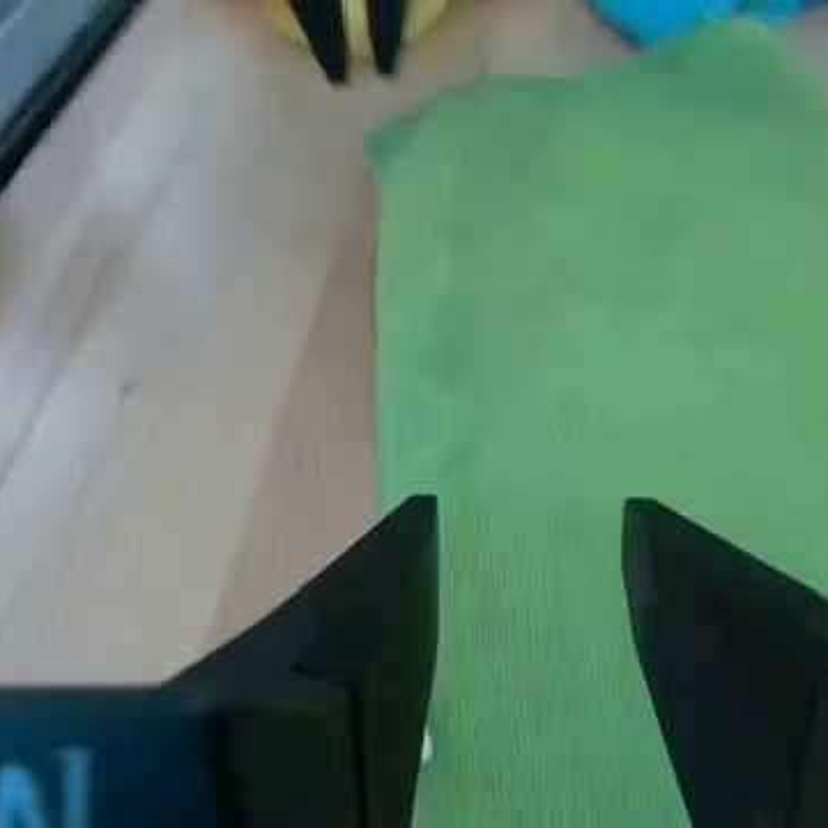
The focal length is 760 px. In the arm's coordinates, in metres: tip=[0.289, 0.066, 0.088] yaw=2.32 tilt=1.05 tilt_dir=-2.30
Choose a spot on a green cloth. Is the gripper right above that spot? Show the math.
Green cloth: pixel (686, 330)
Going straight down, the gripper lands at: (578, 738)
Gap right in the image: about 0.047 m
Gap up in the image: about 0.128 m
Image right, in the arm's axes = (cos(yaw), sin(yaw)) = (cos(2.32), sin(2.32)) = (-0.681, 0.732)
Image up, in the arm's axes = (-sin(yaw), cos(yaw)) = (-0.732, -0.681)
Move = gap right * image right + gap up * image up = 0.047 * (-0.681, 0.732) + 0.128 * (-0.732, -0.681) = (-0.126, -0.053) m
Target = tip + move = (0.289, 0.066) + (-0.126, -0.053) = (0.163, 0.013) m
Length of the move = sqrt((-0.126)^2 + (-0.053)^2) = 0.137 m
Lined up (within 0.02 m)? 0.137 >= 0.02, so no
